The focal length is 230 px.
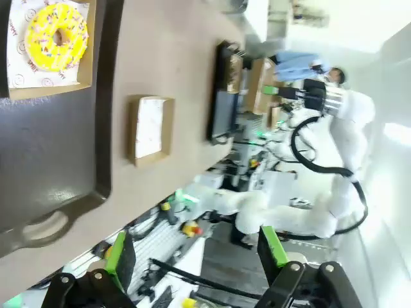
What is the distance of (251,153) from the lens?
2788 mm

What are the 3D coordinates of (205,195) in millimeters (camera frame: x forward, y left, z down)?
(1110, -19, 180)

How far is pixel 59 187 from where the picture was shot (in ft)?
1.062

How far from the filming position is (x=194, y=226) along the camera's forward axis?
4.084ft

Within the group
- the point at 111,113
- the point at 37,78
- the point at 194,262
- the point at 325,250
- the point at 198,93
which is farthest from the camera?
the point at 325,250

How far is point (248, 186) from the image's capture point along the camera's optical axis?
110.55 inches

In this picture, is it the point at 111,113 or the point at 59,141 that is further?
the point at 111,113

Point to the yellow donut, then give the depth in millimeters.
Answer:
(58, 38), 237 millimeters

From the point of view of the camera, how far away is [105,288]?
0.079 metres

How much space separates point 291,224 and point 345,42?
13.338ft

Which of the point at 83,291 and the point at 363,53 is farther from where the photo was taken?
the point at 363,53

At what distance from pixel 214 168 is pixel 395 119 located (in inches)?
107.40

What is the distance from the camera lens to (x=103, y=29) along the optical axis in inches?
12.60

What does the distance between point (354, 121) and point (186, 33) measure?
0.535 metres

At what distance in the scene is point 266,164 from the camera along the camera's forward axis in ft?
10.009

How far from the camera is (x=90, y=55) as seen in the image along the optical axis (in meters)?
0.283

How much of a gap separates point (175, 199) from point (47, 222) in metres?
0.723

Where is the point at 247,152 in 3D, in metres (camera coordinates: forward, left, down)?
(2.724, -0.550, -0.067)
